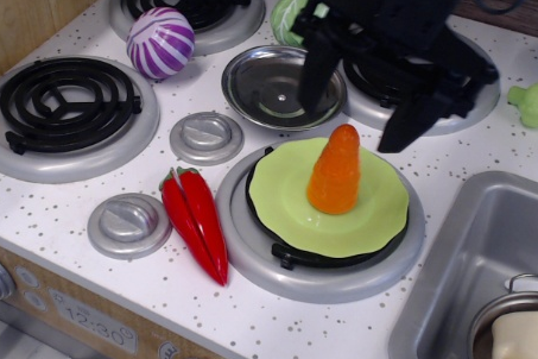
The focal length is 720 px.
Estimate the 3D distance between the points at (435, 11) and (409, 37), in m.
0.019
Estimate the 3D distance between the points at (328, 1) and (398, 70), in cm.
5.0
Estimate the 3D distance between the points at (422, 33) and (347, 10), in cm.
3.7
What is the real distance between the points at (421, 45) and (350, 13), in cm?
3.7
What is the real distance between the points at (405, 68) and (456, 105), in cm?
3.2
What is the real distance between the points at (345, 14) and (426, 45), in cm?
4.2
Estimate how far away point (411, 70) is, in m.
0.362
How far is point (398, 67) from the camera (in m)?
0.361
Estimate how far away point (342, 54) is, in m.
0.368
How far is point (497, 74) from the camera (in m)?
0.350
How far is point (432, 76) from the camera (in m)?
0.365
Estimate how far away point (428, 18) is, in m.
0.331
